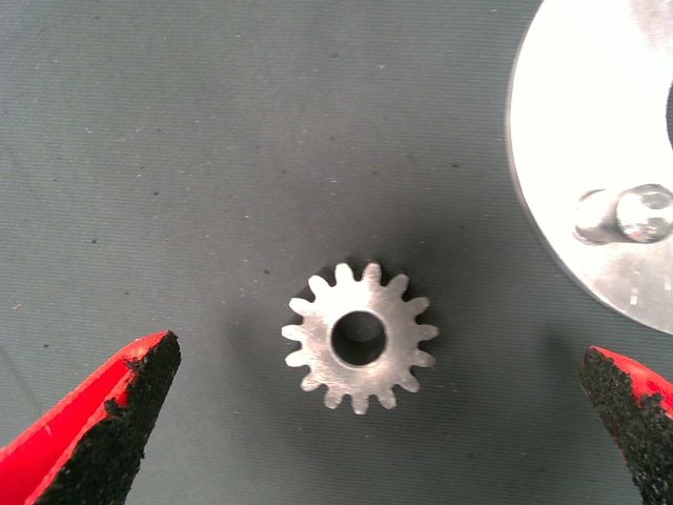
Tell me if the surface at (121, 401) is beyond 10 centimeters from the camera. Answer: no
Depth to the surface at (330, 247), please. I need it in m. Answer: 0.13 meters
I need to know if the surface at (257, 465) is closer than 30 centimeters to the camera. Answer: yes
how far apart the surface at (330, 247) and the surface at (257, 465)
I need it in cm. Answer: 8 centimeters
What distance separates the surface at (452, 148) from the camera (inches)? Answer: 5 inches
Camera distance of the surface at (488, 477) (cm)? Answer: 13 centimeters
